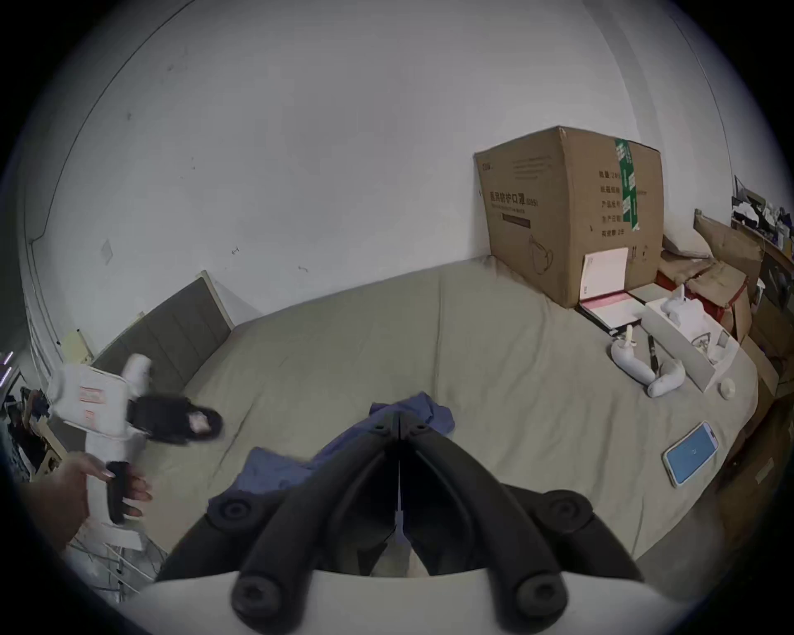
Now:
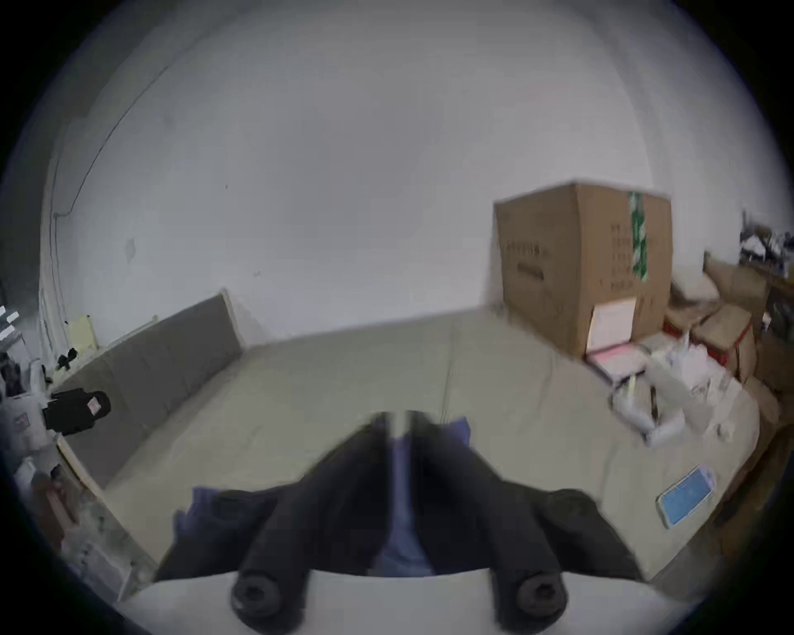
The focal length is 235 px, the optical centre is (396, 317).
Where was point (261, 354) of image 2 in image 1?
[249, 332]
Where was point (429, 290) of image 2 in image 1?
[412, 247]
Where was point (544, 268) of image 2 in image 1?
[530, 217]
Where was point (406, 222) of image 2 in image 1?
[383, 179]
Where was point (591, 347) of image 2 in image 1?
[584, 296]
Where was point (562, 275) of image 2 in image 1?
[550, 223]
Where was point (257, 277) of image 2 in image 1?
[235, 255]
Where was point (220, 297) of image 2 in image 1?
[201, 281]
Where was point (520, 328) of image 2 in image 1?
[509, 280]
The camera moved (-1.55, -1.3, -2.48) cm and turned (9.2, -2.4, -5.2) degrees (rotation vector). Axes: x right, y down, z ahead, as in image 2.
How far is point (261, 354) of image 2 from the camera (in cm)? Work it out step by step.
Match in image 1: (249, 332)
Lens distortion: too large to triangulate
Estimated depth ≈ 108.7 cm
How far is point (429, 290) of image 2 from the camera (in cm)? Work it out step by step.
Match in image 1: (412, 247)
Lens distortion: small
Corrected for the turn = (412, 247) rotated by (-9.2, 2.4, 5.2) degrees = (426, 288)
Shift in x = 426 - 429 = -3 px, too small to triangulate
Estimated depth ≈ 113.6 cm
